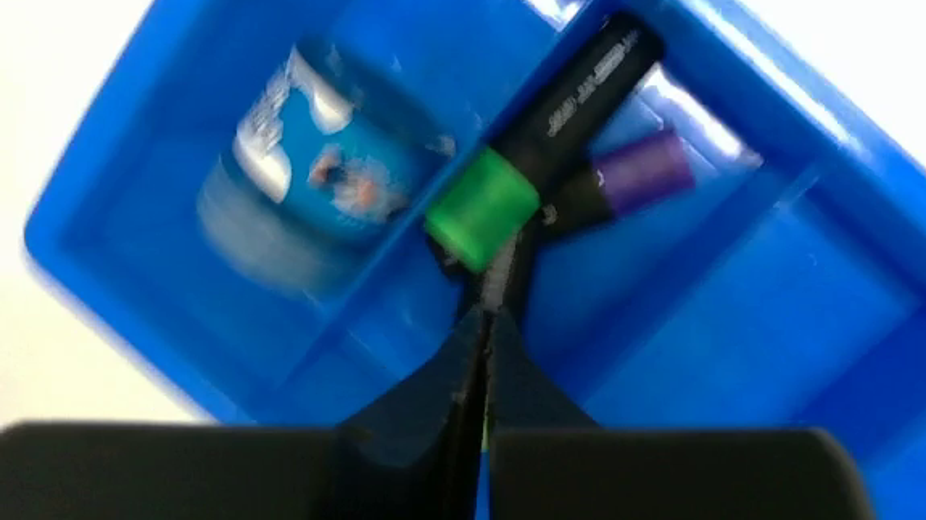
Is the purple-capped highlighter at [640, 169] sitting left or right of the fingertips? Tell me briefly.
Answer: The purple-capped highlighter at [640, 169]? right.
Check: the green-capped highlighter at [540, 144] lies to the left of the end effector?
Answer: No
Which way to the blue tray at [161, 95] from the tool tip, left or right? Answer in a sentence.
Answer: Pretty sure it's left.
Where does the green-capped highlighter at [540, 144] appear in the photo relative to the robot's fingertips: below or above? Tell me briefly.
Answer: The green-capped highlighter at [540, 144] appears above the robot's fingertips in the photo.
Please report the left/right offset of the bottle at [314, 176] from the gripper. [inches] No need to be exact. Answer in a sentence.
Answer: That's 2 inches to the left.
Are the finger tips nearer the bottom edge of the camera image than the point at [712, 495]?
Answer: No.
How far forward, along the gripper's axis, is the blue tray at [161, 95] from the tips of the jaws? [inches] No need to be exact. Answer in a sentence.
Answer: The blue tray at [161, 95] is 3 inches ahead.
